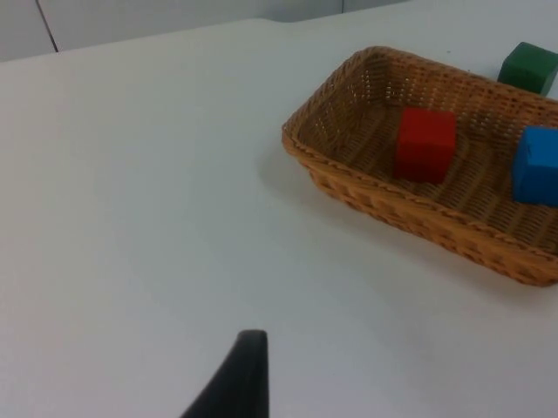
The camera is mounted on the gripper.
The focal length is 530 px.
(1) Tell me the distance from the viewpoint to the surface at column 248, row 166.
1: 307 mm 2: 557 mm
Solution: 2
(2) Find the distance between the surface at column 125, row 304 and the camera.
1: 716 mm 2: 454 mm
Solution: 2
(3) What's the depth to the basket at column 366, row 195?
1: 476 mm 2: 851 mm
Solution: 1
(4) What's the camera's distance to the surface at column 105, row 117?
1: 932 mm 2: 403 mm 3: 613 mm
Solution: 3
